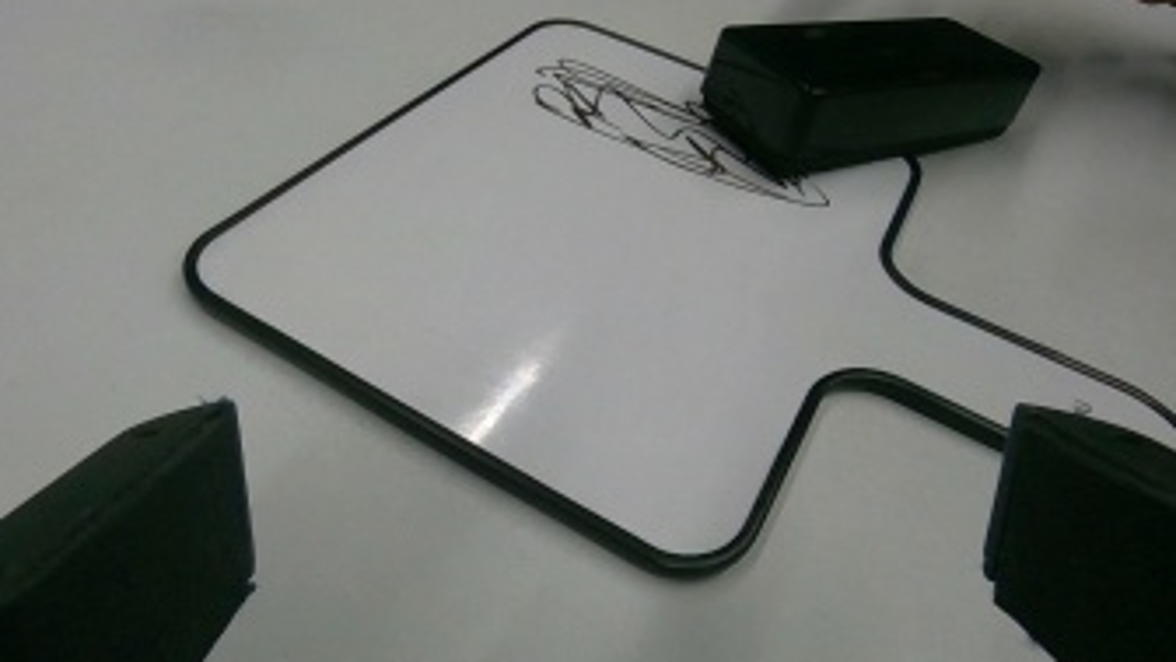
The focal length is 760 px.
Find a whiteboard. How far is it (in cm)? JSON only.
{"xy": [537, 267], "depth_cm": 21.7}
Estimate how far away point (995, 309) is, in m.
0.230
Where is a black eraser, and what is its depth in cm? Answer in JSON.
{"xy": [831, 92], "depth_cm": 23.7}
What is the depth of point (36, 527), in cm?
6.3
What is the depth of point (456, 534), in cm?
16.4
